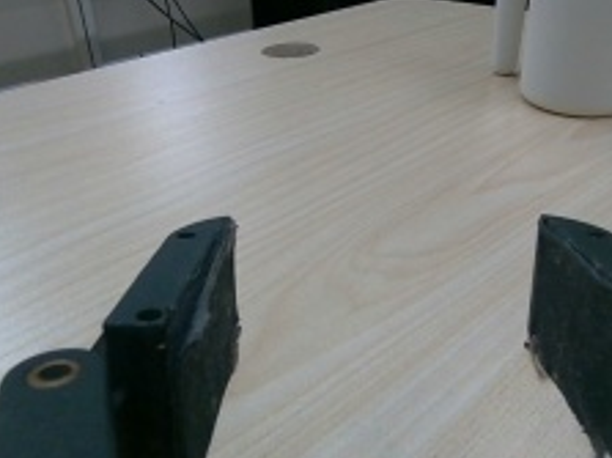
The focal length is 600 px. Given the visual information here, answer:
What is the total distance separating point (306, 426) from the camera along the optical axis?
0.162 metres

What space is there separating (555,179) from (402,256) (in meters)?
0.101

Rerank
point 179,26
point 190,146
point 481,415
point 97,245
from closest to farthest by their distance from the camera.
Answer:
point 481,415 → point 97,245 → point 190,146 → point 179,26

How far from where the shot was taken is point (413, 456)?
0.500 feet

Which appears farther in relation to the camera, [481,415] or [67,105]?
[67,105]

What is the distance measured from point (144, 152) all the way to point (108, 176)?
0.103 ft

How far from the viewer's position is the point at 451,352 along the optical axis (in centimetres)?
18.4

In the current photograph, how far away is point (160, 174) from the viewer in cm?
30.1

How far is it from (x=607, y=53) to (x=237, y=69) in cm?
25.8

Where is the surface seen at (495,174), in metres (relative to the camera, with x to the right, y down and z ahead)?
(0.092, -0.027, 0.284)

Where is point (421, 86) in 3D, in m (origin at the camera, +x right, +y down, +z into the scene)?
(0.079, -0.097, 0.401)

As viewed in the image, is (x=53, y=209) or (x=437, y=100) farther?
(x=437, y=100)

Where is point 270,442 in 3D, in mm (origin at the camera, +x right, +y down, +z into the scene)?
(-9, 56, 158)

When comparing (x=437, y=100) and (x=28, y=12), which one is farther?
(x=28, y=12)

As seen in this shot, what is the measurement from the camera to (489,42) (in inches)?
19.27

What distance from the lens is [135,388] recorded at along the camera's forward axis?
7.3 cm

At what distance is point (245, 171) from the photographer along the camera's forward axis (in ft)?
0.986

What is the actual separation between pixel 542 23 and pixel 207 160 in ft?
0.658

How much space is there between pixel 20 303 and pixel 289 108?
0.692ft

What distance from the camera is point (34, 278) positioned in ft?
0.749

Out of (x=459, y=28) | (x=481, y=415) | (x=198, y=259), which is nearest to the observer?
(x=198, y=259)

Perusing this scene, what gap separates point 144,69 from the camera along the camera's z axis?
0.462 metres

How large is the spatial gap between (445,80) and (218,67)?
17.5 centimetres
